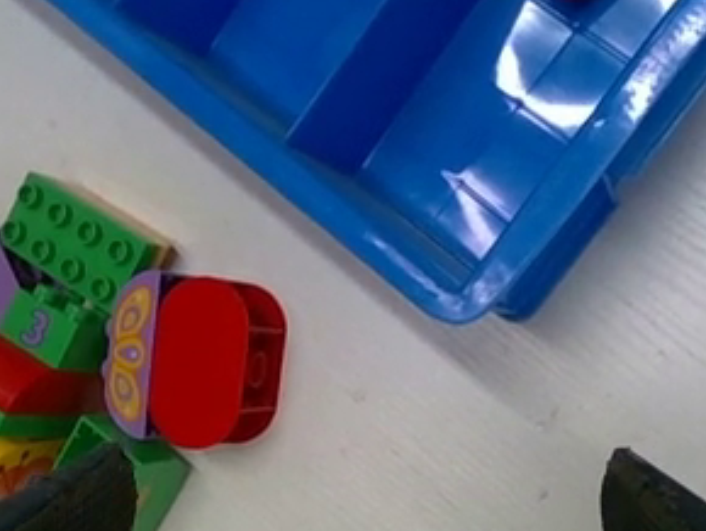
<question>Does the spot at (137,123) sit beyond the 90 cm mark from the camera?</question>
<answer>No.</answer>
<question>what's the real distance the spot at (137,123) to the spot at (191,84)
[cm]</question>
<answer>11.4 cm</answer>
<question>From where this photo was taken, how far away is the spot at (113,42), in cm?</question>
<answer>Estimated at 31.1 cm.</answer>
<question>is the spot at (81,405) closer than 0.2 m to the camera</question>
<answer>No.</answer>
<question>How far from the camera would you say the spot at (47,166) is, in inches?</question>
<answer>Close to 16.6 in.</answer>
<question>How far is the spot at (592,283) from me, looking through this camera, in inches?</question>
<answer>13.0 in.</answer>
